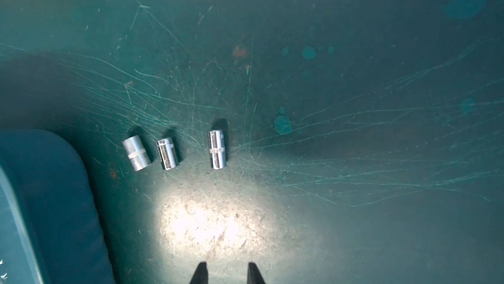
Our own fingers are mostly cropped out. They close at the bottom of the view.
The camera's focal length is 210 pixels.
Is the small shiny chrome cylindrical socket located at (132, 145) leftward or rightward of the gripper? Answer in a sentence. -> I'm going with left.
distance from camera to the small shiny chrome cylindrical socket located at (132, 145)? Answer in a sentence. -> I'd estimate 156 millimetres.
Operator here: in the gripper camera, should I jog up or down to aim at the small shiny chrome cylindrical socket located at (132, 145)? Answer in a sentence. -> Head up to aim at the small shiny chrome cylindrical socket located at (132, 145).
